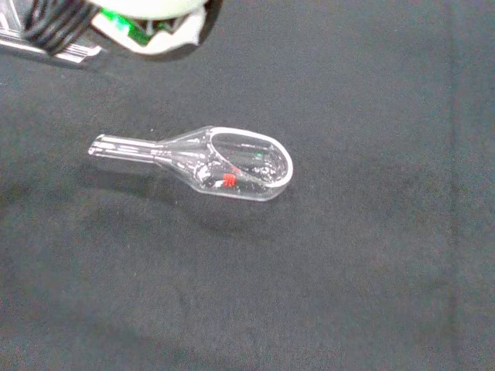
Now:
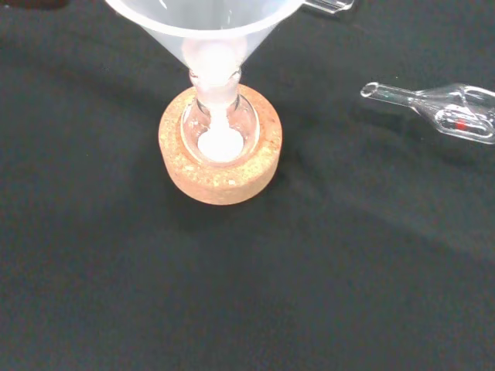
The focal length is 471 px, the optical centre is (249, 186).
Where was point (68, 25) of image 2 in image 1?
out of view
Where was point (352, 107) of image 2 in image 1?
[81, 169]
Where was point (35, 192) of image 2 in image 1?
out of view
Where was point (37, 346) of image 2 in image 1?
out of view
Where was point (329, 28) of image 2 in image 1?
[69, 78]
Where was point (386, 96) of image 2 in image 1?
[127, 151]
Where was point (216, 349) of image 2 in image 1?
out of view
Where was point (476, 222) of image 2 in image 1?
[241, 310]
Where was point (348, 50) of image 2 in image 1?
[90, 102]
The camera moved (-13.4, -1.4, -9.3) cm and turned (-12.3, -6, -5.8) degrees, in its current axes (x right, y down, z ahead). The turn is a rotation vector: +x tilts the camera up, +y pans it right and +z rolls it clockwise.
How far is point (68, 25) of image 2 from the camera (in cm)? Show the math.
In image 1: out of view, so can't triangulate
Depth ≈ 36.3 cm
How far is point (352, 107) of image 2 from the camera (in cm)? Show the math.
In image 1: (81, 169)
Lens distortion: small
Without the rotation = (81, 169) rotated by (12.3, 6, 5.8) degrees = (138, 53)
Shift in x = 138 − 352 = -214 px
Pixels from centre = 138 − 249 = -111 px
Depth = (focal length × move right − pixels from centre × move ahead) ÷ shift = (471 × (-13.4) − (-111) × (-9.3)) ÷ (-214) = (-6311.4 − 1032.3) ÷ (-214) = -7343.7 ÷ (-214) = 34.3 cm
